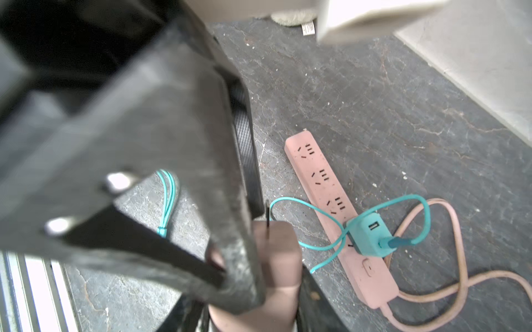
(1) Measure the width of the teal plug at (370,235) from the image.
Options: 8.5 cm | 4.4 cm
Solution: 4.4 cm
(2) What's the distance to the pink power strip from the camera position?
Options: 23.0 cm | 12.4 cm | 42.6 cm | 79.1 cm
Solution: 23.0 cm
